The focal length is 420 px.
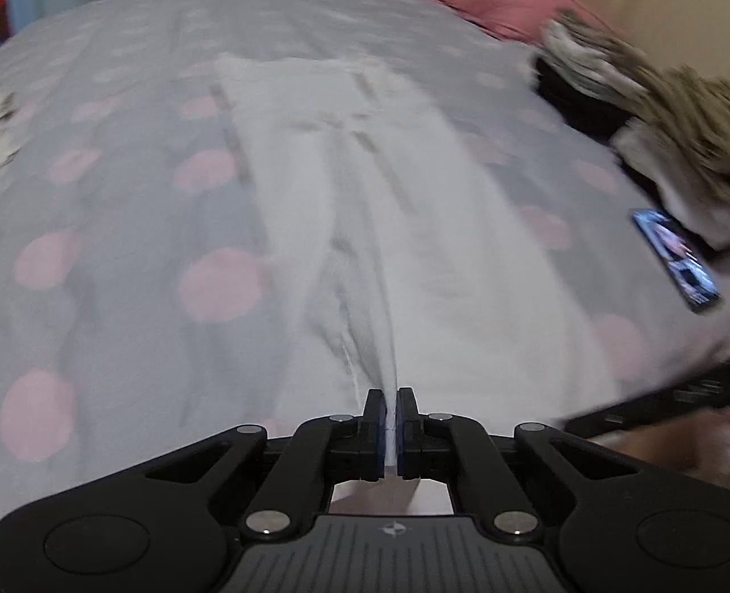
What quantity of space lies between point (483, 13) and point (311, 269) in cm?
107.1

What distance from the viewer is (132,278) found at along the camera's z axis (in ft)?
1.007

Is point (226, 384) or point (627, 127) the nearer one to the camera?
point (226, 384)

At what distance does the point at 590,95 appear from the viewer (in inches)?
21.36

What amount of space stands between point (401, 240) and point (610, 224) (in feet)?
0.900

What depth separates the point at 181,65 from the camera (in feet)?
1.895

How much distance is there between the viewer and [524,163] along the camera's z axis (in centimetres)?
49.2

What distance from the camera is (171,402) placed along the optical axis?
0.251m

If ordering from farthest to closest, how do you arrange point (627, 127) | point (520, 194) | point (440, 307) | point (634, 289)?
1. point (627, 127)
2. point (520, 194)
3. point (634, 289)
4. point (440, 307)

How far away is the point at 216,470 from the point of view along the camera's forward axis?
73mm

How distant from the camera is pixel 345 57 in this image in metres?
0.644

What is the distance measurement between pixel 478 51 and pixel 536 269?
0.665 meters

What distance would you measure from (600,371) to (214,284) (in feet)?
1.042

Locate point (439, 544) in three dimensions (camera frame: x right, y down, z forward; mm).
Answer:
(10, 36, 53)

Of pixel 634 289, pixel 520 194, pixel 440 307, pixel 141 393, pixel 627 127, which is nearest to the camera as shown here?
pixel 141 393

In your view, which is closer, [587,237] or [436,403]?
[436,403]

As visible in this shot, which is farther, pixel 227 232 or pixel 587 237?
pixel 587 237

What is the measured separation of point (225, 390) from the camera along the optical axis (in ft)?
0.858

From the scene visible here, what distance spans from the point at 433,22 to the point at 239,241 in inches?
35.58

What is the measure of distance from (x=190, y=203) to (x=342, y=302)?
178mm

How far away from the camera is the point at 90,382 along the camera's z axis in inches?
9.80

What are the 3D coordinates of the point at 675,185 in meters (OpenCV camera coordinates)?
(0.409, -0.149, 0.437)

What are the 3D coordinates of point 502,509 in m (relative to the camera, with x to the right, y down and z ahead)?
(0.022, 0.035, 0.060)
